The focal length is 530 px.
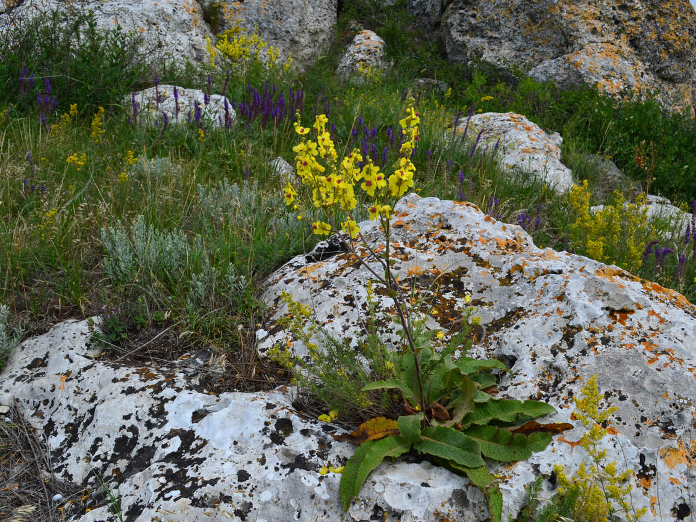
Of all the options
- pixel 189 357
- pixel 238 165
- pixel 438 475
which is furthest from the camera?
pixel 238 165

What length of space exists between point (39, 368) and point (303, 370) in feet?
4.05

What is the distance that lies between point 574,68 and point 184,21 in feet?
18.2

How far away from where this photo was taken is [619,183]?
5.90 m

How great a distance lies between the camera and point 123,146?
461cm

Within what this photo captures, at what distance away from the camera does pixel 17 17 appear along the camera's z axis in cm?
640

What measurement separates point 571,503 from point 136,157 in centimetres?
424

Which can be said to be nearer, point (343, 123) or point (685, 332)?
point (685, 332)

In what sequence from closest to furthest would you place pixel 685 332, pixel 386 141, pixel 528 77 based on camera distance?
pixel 685 332
pixel 386 141
pixel 528 77

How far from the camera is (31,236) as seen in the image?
10.4 ft

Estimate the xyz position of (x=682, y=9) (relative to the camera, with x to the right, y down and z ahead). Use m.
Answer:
(5.20, -3.90, 8.10)

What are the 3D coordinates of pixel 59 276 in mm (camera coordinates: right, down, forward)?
(-1606, 88, 3006)

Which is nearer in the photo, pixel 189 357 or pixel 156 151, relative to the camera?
pixel 189 357

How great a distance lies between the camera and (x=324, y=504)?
66.7 inches

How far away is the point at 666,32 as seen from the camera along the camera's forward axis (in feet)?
26.0

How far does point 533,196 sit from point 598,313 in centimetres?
285

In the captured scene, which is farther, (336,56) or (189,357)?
(336,56)

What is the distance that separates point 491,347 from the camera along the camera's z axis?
2.30 meters

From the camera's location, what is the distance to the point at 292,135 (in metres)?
5.37

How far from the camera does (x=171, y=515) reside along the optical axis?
1.64 metres

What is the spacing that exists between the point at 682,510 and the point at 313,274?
1878 millimetres

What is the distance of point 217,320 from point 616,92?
6939 mm

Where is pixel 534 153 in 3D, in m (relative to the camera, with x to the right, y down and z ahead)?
(2.03, -1.17, 5.71)
